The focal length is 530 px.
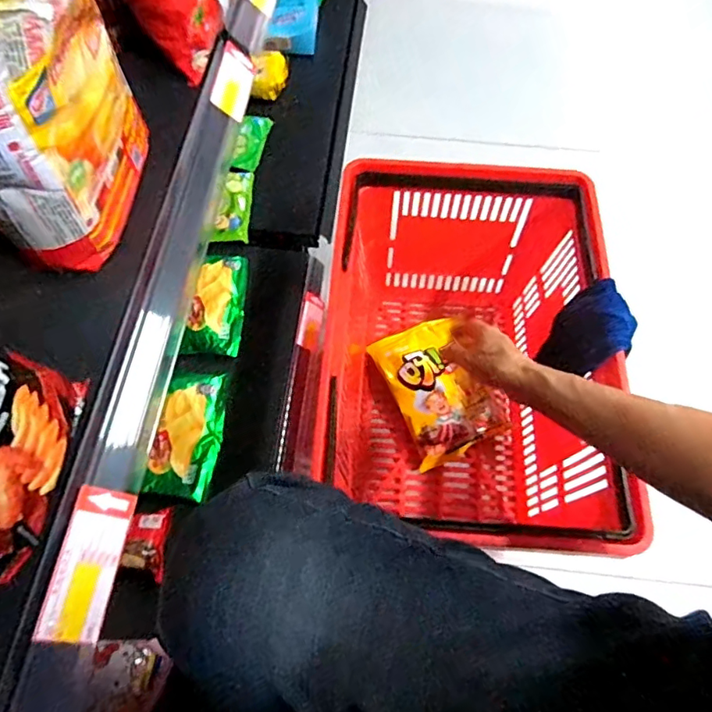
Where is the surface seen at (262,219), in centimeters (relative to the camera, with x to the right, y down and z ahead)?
(-15.4, -22.5, 88.5)

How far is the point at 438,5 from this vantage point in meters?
2.442

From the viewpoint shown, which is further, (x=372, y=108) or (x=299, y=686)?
(x=372, y=108)

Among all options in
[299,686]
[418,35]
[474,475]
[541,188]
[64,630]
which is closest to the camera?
[299,686]

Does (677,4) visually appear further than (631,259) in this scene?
No

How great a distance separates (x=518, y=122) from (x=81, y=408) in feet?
7.720

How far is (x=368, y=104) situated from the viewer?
2.677 m

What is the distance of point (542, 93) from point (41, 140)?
2.258 m

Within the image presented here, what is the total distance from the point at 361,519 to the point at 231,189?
680 mm

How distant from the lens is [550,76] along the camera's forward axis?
211.3cm

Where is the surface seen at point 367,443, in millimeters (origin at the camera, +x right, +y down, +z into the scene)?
(17, 130, 792)

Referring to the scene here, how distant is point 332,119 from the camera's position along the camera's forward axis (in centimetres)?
100.1

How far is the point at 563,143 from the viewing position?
2.187m

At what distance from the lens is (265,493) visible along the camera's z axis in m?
0.331

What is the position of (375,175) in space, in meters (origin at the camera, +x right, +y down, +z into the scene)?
(0.027, -0.245, 0.724)

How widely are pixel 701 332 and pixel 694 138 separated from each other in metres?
0.612

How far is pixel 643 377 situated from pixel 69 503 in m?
1.914

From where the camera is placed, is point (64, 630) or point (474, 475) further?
point (474, 475)

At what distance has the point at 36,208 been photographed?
368 mm

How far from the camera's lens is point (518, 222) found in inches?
30.46

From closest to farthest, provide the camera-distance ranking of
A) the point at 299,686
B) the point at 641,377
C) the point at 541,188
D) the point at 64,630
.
the point at 299,686
the point at 64,630
the point at 541,188
the point at 641,377

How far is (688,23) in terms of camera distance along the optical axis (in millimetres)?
1550

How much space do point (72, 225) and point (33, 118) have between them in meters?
0.086
